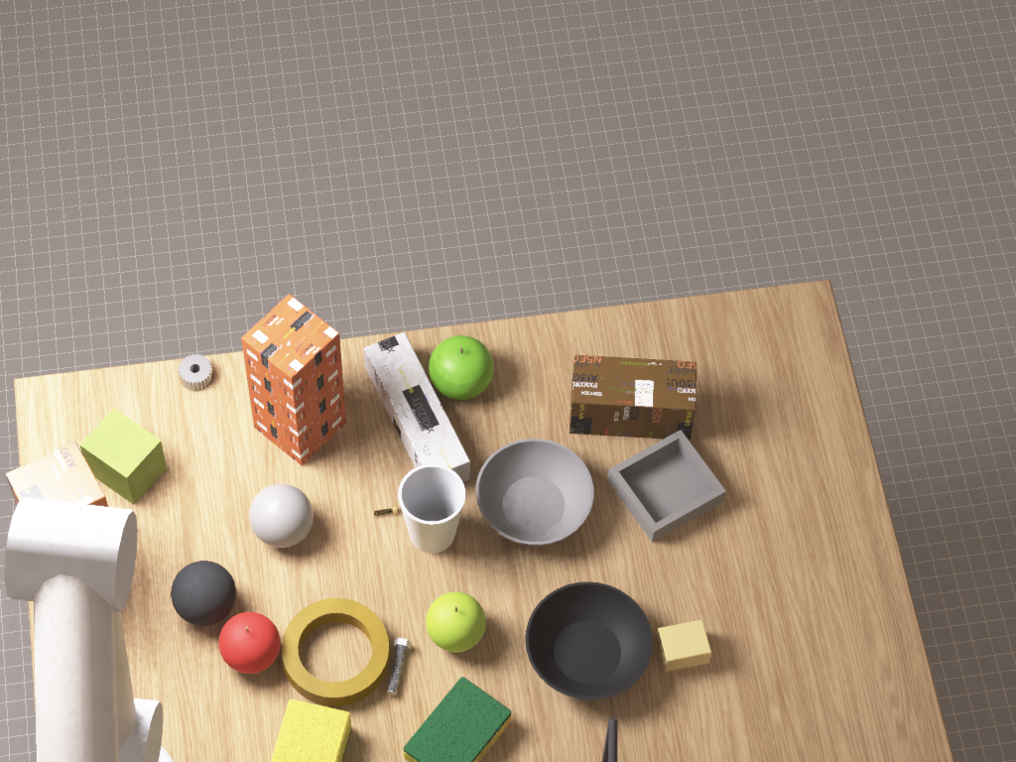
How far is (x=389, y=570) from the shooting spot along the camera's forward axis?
250.5 cm

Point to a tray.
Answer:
(666,485)

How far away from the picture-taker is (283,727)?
2.376 metres

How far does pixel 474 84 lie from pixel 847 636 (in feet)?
4.397

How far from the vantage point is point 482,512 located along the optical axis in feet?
8.201

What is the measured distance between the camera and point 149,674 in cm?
244.2

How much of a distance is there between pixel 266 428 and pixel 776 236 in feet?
3.662

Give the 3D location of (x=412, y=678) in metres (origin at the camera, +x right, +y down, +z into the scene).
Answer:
(-0.098, 0.303, 2.447)

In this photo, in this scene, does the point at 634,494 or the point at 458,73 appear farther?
the point at 458,73

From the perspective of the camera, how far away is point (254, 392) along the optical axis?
2502 mm

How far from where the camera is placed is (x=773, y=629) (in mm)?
2483

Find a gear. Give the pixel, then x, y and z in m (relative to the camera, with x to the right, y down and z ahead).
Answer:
(195, 372), at (-0.340, -0.009, 2.613)

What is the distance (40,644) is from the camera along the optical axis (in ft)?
6.409

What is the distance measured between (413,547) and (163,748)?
340 millimetres

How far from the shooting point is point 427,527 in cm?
244.1

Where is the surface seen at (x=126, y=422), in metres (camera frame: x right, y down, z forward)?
(-0.399, 0.043, 2.511)

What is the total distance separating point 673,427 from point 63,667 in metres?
0.845

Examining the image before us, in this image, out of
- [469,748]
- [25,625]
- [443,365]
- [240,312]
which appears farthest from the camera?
[240,312]

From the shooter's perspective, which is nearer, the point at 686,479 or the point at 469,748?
the point at 469,748
